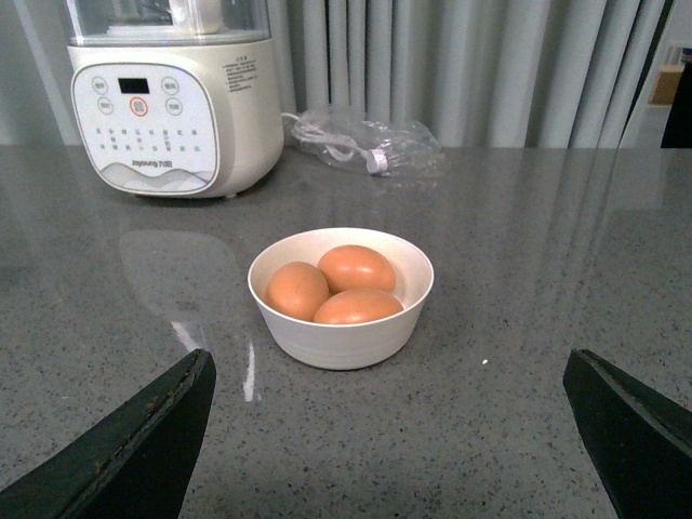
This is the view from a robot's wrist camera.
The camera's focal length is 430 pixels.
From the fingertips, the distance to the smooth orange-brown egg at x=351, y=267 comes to 0.20 meters.
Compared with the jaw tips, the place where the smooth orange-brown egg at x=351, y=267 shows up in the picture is higher.
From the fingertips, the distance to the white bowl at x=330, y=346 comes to 0.15 meters.
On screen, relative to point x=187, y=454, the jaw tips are higher.
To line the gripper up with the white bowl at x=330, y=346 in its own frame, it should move 0.02 meters left and 0.09 meters down.
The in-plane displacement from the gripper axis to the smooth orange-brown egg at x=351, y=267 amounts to 0.01 meters left and 0.08 meters down.
